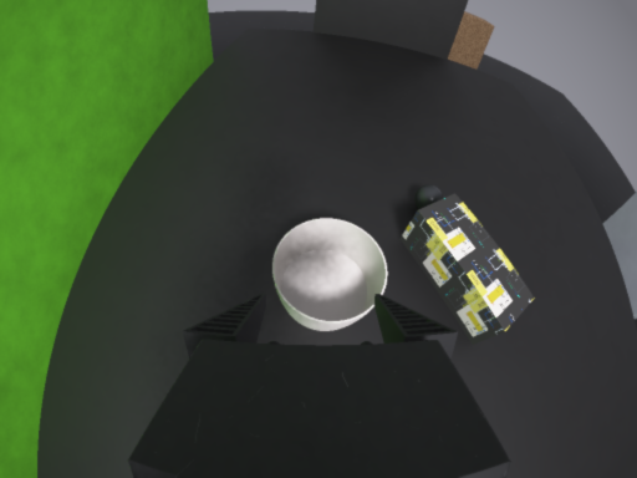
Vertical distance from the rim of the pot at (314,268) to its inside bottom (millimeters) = 55
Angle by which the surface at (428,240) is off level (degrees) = 90
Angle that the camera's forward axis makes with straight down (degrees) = 32
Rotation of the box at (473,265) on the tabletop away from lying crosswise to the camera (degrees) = 61
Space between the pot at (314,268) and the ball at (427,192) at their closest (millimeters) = 129
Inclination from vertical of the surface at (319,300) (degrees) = 90
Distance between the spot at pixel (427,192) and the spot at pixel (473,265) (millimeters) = 133
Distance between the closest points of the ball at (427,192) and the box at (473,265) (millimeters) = 7
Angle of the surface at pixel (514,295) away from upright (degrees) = 90
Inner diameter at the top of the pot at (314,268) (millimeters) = 111
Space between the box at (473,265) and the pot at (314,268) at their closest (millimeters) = 71
